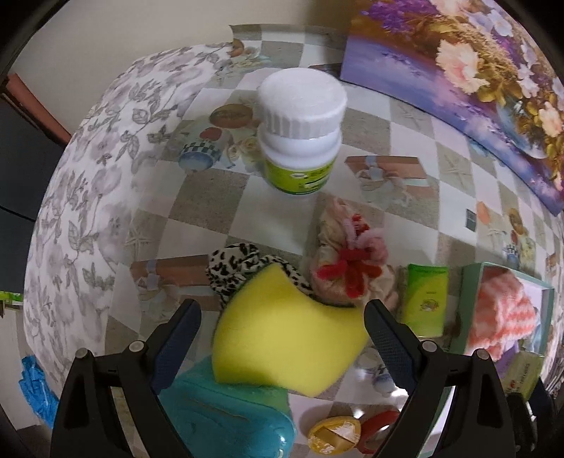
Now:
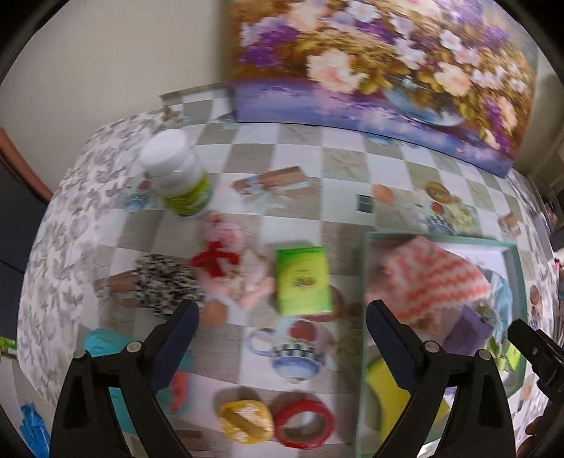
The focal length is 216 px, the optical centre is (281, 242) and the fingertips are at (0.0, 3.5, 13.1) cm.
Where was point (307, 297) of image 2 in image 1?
[427, 320]
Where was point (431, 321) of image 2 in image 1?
[498, 350]
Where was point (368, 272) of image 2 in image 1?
[476, 301]
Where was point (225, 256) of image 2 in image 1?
[369, 270]
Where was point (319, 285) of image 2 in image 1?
[439, 309]
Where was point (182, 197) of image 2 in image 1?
[309, 173]
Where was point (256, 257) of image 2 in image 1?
[388, 269]
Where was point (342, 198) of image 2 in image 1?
[455, 209]
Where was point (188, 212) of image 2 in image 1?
[299, 190]
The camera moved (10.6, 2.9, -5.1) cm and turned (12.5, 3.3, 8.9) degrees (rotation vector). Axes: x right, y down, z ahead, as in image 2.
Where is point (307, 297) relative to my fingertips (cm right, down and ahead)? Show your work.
Same point in image 1: (427, 320)
Lens distortion: too large to triangulate
Estimated depth ≈ 18.5 cm
Right of the camera = (x − centre x) × depth ÷ focal length = (307 − 281) × 18.5 ÷ 216 = 2.2 cm
Down from the camera = (y − centre y) × depth ÷ focal length = (297 − 242) × 18.5 ÷ 216 = 4.7 cm
Offset = (right, down, depth) − fingertips = (2.2, 4.7, 18.5) − (0.0, 3.5, 13.1) = (2.2, 1.2, 5.4) cm
Is that point where the fingertips would close? no
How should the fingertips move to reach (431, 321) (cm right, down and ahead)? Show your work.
Same point in image 1: (498, 350)
Lens distortion: too large to triangulate
Estimated depth ≈ 15.9 cm
Right of the camera ≈ 14.3 cm
Down from the camera ≈ 7.6 cm
Offset = (right, down, depth) − fingertips = (14.3, 7.6, 15.9) − (0.0, 3.5, 13.1) = (14.3, 4.1, 2.8) cm
Is that point where the fingertips would close? no
